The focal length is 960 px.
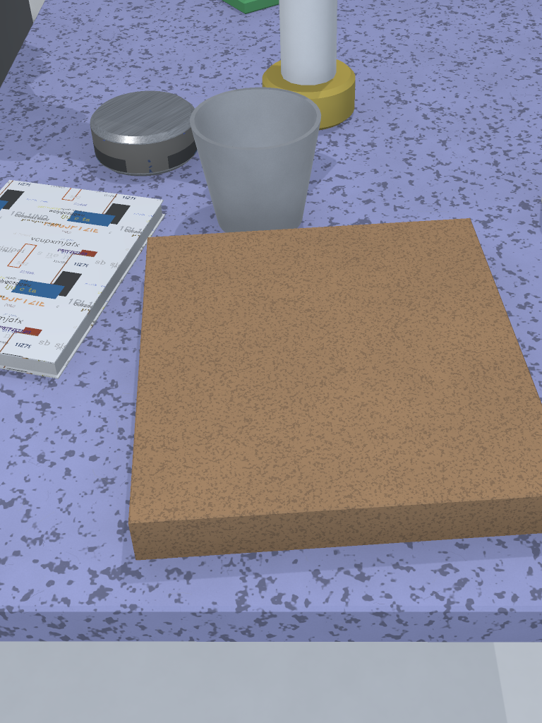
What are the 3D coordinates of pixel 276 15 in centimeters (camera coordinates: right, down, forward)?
(0.5, -35.7, 99.0)

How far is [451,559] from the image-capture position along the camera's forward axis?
47.6 centimetres

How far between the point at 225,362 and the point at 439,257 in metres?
0.165

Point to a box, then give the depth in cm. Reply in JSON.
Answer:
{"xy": [329, 393], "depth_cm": 52.3}

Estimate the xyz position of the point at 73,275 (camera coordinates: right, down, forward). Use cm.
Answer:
(-13.2, -5.7, 64.1)

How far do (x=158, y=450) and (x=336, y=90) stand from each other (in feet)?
1.354

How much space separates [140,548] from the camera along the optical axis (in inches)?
18.68

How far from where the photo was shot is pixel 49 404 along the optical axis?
1.865 feet

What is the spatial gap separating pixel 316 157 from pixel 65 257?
0.758ft

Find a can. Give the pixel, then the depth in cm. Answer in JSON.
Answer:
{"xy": [143, 133], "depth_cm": 74.0}

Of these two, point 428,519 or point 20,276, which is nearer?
point 428,519

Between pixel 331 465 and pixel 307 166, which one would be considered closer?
pixel 331 465

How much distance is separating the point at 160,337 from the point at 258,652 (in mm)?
925

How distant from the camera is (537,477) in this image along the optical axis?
47.4 cm

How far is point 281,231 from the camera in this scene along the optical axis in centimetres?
64.2

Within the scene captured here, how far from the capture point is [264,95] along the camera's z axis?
0.690 meters

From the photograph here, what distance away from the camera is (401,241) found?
2.063ft

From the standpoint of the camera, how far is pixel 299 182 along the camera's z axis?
2.171ft

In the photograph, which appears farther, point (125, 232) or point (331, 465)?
point (125, 232)
